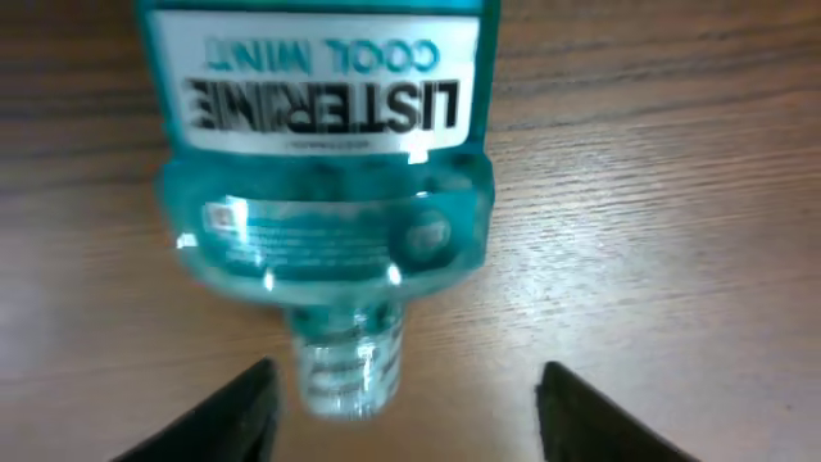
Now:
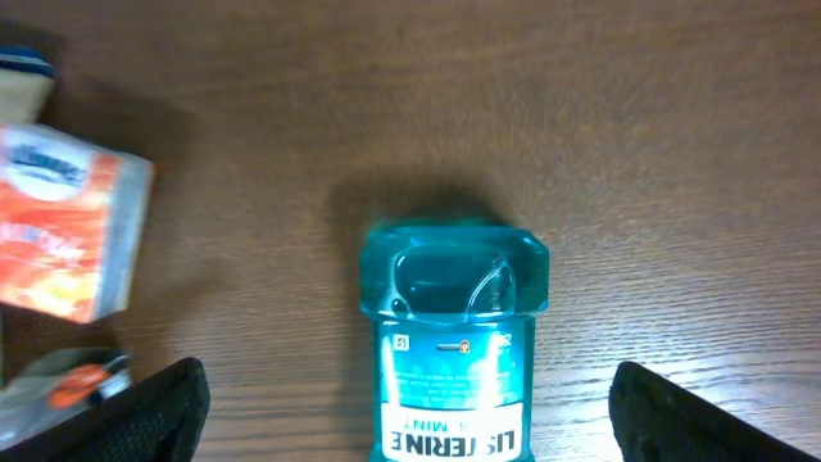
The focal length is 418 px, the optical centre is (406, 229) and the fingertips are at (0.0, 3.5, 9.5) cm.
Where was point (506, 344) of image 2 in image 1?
out of view
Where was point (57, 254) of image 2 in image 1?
out of view
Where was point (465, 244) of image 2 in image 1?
out of view
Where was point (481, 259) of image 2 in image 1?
out of view
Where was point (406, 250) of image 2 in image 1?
out of view
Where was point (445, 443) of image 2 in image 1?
[310, 99]
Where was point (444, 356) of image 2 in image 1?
out of view
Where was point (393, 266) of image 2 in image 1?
out of view
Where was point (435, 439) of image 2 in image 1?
[286, 90]
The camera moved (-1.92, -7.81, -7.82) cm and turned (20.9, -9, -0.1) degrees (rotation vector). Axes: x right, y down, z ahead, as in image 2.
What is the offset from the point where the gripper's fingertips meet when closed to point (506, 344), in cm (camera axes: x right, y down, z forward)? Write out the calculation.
In image 1: out of view, so can't triangulate
Depth ≈ 16.4 cm
Right of the camera = (x - centre x) × depth / focal length = (506 - 406) × 16.4 / 418 = 3.9 cm
Down from the camera = (y - centre y) × depth / focal length = (344 - 229) × 16.4 / 418 = 4.5 cm
Offset = (right, down, depth) - fingertips = (3.9, 4.5, 16.4) - (0.0, 3.5, 9.5) = (3.9, 1.0, 6.9) cm
Would the fingertips close on that exact spot? no
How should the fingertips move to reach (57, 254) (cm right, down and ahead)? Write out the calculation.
In image 1: out of view, so can't triangulate
Depth ≈ 17.0 cm
Right of the camera ≈ -14.4 cm
Down from the camera ≈ 1.0 cm
Offset = (right, down, depth) - fingertips = (-14.4, 1.0, 17.0) - (0.0, 3.5, 9.5) = (-14.4, -2.5, 7.5) cm
Would the fingertips close on that exact spot? no
